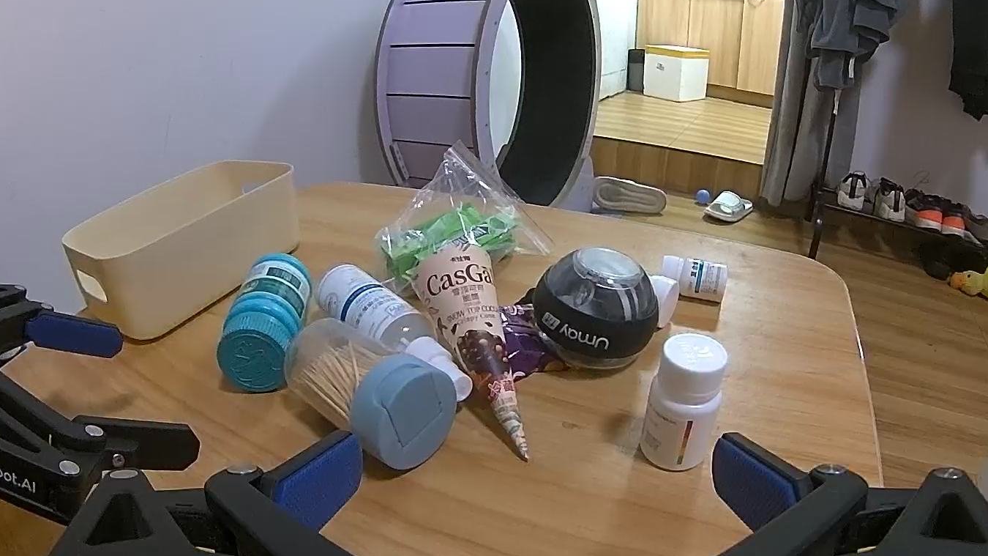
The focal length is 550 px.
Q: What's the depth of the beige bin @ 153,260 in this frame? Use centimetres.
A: 30.6
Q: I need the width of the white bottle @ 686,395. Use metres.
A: 0.032
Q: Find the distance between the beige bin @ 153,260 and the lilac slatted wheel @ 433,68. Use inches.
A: 37.2
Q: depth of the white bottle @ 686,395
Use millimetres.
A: 226
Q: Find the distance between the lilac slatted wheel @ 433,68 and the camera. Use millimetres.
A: 1112
